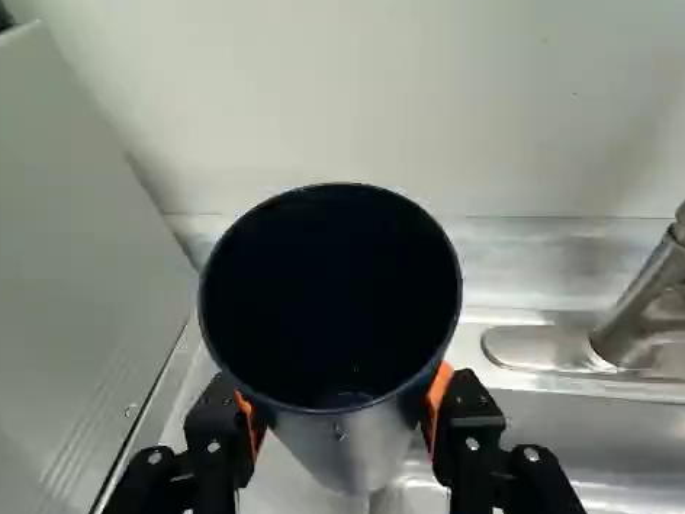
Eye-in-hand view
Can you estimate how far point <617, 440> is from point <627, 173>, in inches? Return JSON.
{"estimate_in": 11.1}
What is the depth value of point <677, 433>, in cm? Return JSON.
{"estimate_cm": 33.0}
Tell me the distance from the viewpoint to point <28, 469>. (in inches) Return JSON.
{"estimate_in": 8.9}
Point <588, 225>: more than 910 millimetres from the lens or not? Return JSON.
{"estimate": false}
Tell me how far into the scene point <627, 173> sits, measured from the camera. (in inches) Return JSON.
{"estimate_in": 13.3}
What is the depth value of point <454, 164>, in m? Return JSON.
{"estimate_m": 0.359}
